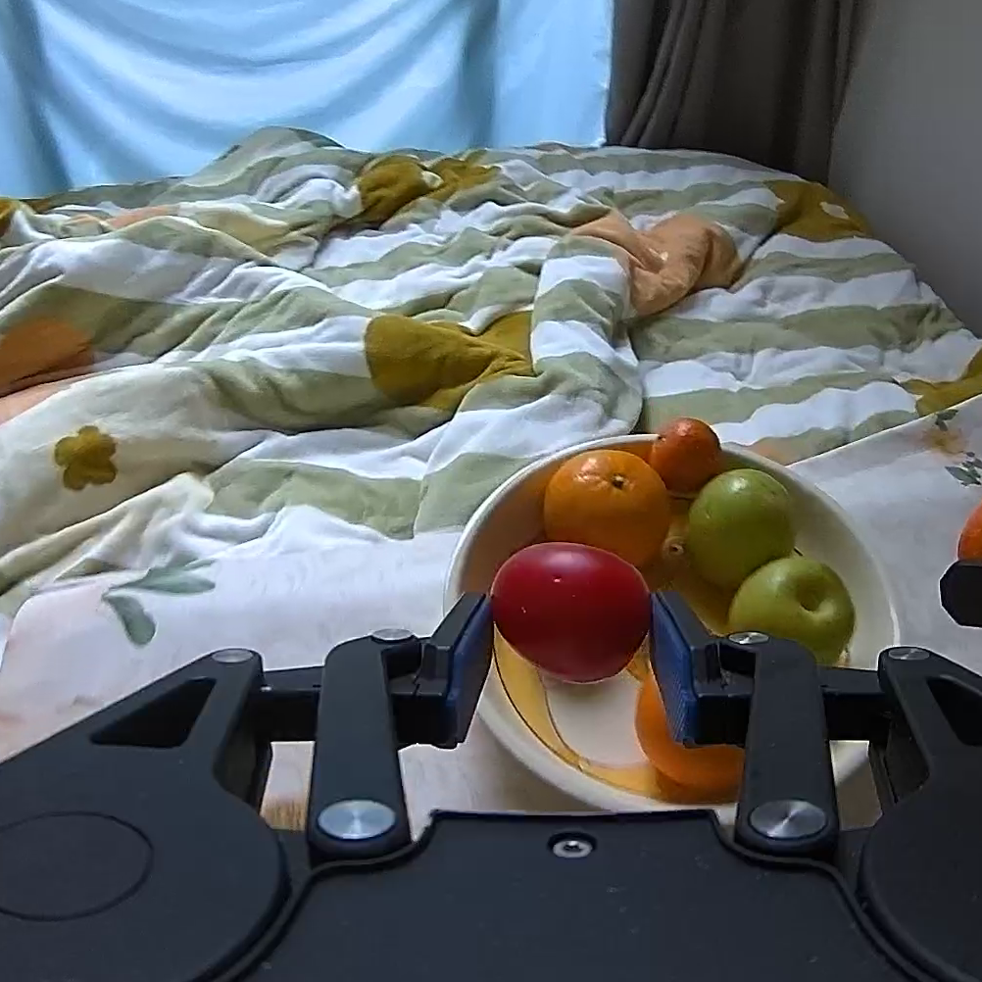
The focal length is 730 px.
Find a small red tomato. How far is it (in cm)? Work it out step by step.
Location: (568, 606)
Edge pixels: (498, 572), (640, 643)
Size in the image = √((640 - 498)² + (643 - 572)²) = 159 px
Actual size ≈ 3.2 cm
Depth = focal length × actual size / size in the image = 730 × 3.2 / 159 = 14.7 cm
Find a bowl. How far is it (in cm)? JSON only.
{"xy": [573, 734], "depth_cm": 27.7}
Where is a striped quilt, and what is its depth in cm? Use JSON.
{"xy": [302, 345], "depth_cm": 69.2}
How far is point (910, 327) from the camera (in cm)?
86.0
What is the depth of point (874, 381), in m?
0.718
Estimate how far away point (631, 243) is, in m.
0.893
